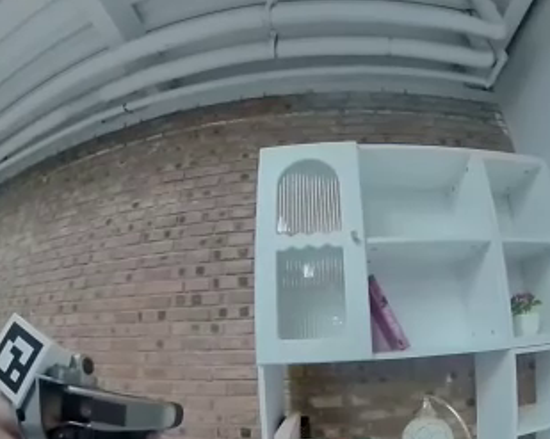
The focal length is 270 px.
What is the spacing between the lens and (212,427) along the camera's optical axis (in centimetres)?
84.6

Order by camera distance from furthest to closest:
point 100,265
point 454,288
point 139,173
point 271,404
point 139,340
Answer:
point 139,173
point 100,265
point 139,340
point 454,288
point 271,404

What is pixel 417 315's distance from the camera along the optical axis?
2.606 feet

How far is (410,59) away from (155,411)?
1759 millimetres

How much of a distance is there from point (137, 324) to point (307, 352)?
86.2 centimetres

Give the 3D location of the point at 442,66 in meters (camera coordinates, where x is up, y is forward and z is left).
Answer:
(0.902, 1.283, -0.835)

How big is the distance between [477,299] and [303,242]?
59.1 cm

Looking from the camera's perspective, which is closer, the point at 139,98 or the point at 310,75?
the point at 310,75

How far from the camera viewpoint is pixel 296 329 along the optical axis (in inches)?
25.43

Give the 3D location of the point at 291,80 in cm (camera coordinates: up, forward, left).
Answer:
(76.4, 150.2, -6.2)

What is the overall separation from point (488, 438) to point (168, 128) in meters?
2.078

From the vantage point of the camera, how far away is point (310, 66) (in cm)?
139.0

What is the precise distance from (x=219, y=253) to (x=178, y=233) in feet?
0.777

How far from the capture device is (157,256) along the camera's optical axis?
1228mm

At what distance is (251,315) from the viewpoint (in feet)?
3.314

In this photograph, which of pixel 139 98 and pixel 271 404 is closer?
pixel 271 404

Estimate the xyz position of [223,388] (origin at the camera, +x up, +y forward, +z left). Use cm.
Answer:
(-62.6, 90.7, 22.9)

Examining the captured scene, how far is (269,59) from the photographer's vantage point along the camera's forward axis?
146.5 cm

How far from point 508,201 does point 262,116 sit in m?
1.246

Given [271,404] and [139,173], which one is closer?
[271,404]

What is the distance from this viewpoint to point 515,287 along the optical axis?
0.726 metres

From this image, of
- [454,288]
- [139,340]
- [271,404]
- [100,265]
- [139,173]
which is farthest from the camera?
[139,173]

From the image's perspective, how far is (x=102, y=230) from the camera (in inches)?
54.65
